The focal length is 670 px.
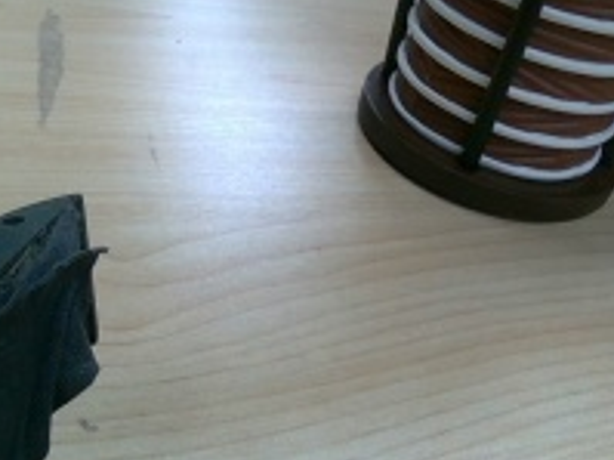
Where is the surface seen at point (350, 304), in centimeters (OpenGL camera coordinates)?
(1.2, -2.1, -19.0)

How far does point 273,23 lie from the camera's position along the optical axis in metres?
0.33

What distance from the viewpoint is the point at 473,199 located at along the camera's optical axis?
23.6cm

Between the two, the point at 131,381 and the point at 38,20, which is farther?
the point at 38,20

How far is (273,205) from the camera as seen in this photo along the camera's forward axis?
21.8 centimetres

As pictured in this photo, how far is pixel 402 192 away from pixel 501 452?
10.3cm

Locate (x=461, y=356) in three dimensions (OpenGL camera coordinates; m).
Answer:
(0.042, -0.034, -0.183)

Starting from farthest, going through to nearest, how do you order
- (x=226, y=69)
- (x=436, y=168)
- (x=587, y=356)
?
(x=226, y=69) > (x=436, y=168) > (x=587, y=356)

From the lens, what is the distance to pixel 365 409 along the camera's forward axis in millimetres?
163

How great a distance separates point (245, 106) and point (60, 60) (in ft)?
0.24

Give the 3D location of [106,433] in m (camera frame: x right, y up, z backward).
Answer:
(-0.043, -0.044, -0.144)

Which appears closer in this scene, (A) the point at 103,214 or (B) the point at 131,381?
(B) the point at 131,381

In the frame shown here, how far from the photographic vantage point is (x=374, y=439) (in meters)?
0.16

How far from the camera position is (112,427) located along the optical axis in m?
0.15

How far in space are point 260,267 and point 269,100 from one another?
99 mm

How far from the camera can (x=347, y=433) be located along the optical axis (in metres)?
0.16

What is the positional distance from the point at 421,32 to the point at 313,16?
123 mm

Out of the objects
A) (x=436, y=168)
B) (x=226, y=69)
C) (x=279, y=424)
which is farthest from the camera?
(x=226, y=69)

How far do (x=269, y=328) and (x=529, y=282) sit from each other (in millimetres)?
89

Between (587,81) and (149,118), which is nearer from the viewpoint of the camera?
(587,81)

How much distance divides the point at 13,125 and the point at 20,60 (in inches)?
1.82

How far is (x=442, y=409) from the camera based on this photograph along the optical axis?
0.551ft

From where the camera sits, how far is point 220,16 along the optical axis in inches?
12.78
